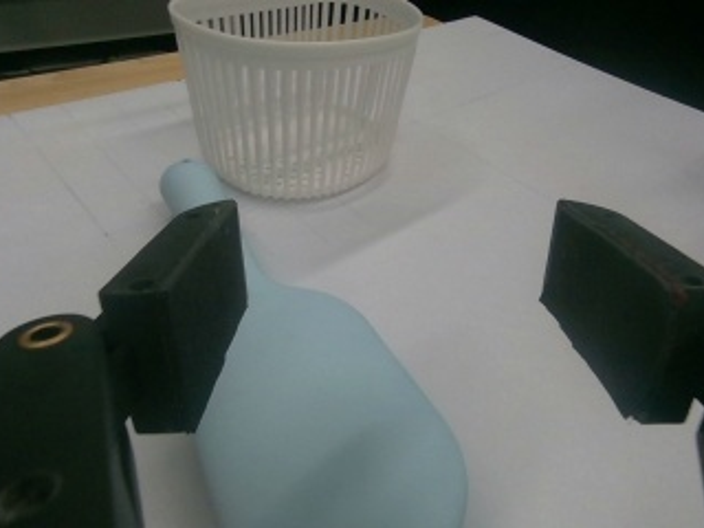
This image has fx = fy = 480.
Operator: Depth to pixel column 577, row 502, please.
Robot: It's roughly 17.3 centimetres from the lens.
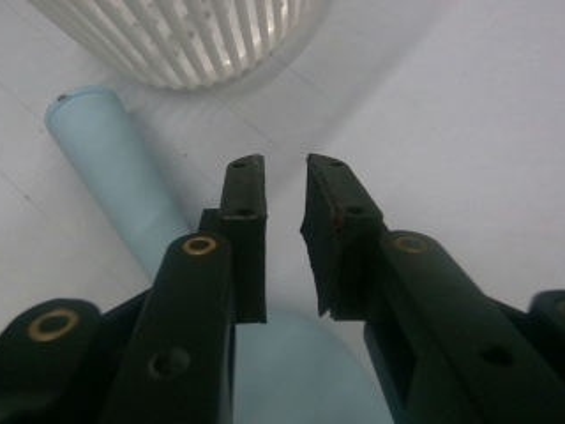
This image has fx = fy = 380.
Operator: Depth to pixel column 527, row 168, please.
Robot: It's roughly 16.4 centimetres from the lens.
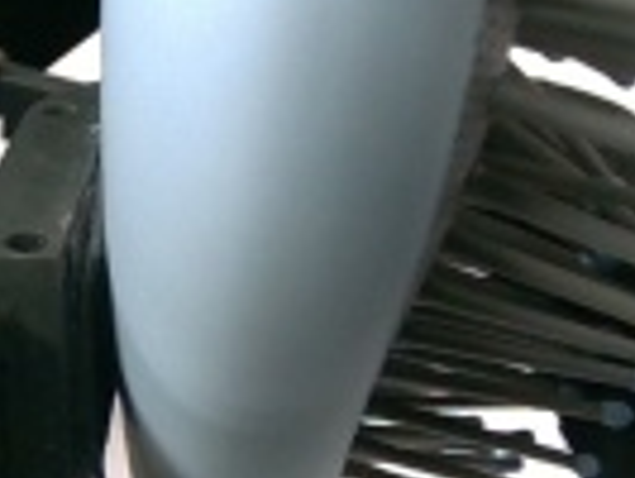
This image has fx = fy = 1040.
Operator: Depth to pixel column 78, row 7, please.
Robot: It's roughly 125.3 centimetres from the lens.
